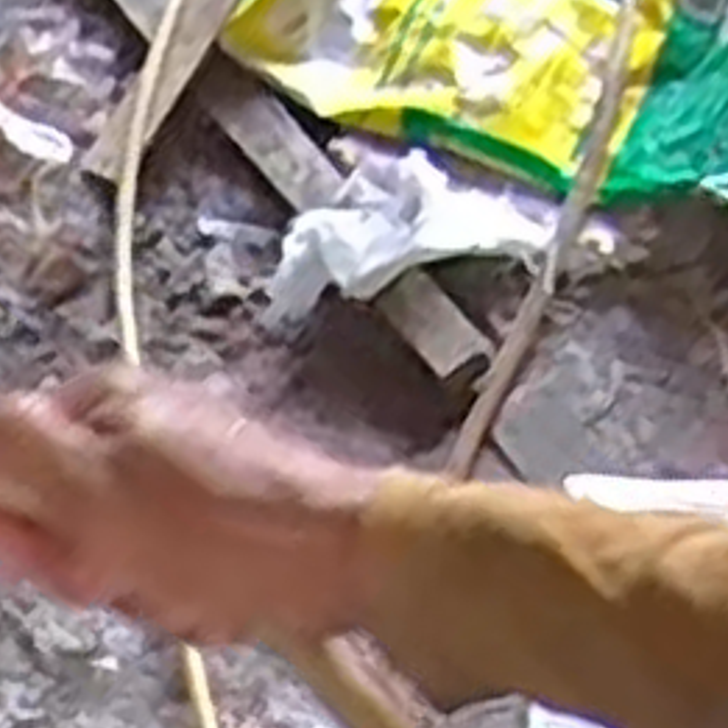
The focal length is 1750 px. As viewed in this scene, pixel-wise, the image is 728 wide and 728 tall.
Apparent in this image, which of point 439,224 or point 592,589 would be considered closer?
point 592,589

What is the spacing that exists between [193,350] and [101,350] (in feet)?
0.277

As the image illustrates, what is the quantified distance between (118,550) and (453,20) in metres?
1.358

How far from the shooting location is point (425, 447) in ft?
5.105

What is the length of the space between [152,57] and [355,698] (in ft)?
4.476

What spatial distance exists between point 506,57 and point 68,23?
1.498 feet

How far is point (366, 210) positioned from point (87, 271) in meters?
0.273

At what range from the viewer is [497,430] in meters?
1.546

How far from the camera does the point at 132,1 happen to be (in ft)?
6.049

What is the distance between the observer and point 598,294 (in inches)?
63.14

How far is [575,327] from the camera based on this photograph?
1.587 meters

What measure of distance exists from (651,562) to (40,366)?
124.3cm

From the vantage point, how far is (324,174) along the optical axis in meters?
1.663

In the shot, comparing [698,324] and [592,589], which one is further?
[698,324]

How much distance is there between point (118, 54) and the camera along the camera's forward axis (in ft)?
5.953

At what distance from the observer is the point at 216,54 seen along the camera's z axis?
1750 mm

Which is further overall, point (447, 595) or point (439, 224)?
point (439, 224)

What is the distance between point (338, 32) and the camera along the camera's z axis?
5.799ft

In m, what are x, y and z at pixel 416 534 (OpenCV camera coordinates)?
(0.013, 0.043, 0.436)

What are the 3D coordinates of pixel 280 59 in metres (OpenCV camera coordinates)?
(-0.079, -0.294, 1.744)

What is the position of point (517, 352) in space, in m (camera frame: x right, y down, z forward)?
(0.138, -0.010, 1.570)
